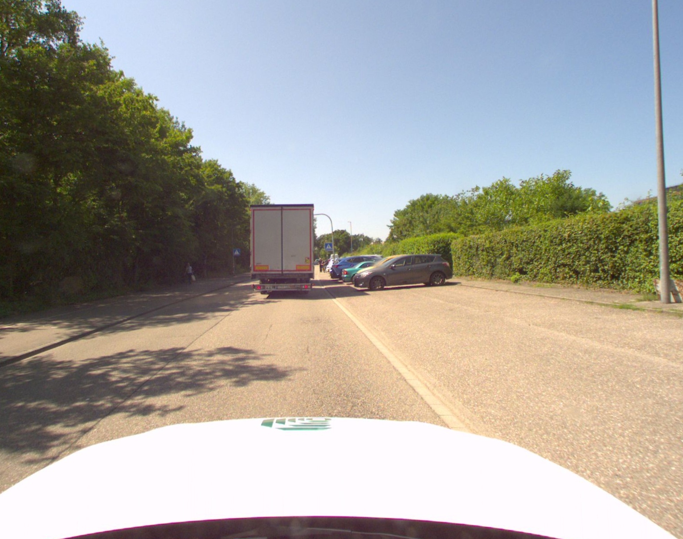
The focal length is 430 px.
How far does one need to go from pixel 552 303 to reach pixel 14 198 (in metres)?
16.7

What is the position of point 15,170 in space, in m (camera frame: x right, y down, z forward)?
(-11.28, -3.38, 13.57)

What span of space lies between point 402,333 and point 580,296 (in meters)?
6.57

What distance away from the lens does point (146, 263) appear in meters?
28.3

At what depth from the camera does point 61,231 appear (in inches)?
582

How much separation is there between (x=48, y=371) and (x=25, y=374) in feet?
1.25

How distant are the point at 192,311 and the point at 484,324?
9758 millimetres

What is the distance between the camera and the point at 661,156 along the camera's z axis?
976 cm

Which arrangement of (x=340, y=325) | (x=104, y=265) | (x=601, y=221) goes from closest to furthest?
(x=340, y=325) → (x=601, y=221) → (x=104, y=265)

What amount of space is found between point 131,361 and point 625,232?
12146 mm

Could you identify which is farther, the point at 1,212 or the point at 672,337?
the point at 1,212

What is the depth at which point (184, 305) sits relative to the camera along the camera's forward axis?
684 inches

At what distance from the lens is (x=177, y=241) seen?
30.1m

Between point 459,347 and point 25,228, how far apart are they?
624 inches

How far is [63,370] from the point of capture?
653 centimetres

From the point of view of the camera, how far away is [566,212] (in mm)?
17301

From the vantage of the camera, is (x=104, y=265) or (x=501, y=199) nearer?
(x=501, y=199)

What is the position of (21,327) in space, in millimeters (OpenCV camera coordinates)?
(-8804, 1585, 10946)

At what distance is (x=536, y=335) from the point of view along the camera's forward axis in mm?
7857

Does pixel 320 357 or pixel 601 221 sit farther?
pixel 601 221

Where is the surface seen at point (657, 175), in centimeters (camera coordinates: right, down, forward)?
(646, -194, 976)

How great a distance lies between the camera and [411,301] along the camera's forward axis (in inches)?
581

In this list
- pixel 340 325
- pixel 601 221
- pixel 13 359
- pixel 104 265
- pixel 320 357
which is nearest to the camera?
pixel 320 357
